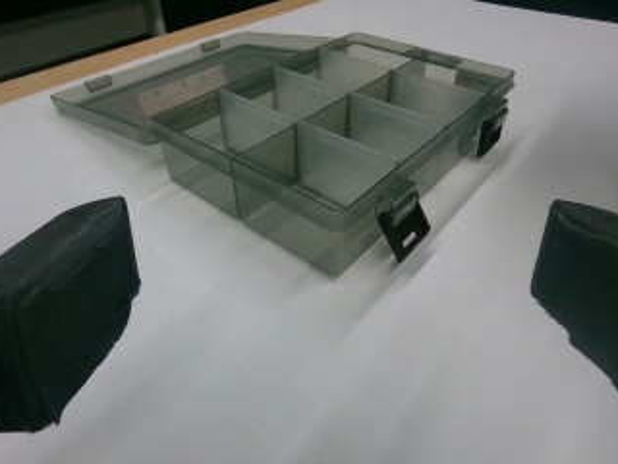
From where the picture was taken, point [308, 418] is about 5.8 inches away.
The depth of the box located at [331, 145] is 8.5 inches.
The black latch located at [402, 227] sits 7.7 inches from the camera.
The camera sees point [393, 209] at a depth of 7.4 inches.
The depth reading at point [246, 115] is 9.7 inches.
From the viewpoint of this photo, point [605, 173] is 10.4 inches away.
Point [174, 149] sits 8.9 inches from the camera.
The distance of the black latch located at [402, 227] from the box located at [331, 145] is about 2.2 inches.
